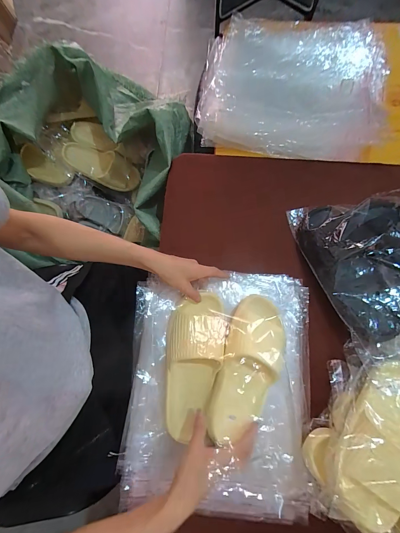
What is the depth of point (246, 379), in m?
0.404
